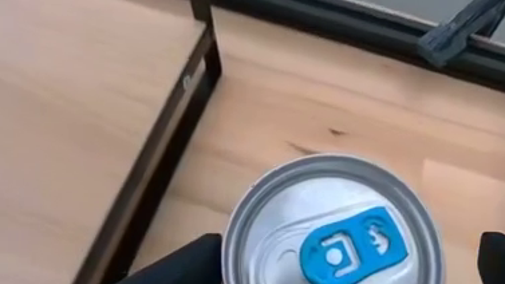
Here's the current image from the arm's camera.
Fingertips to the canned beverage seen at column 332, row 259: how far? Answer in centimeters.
0.8 centimeters.
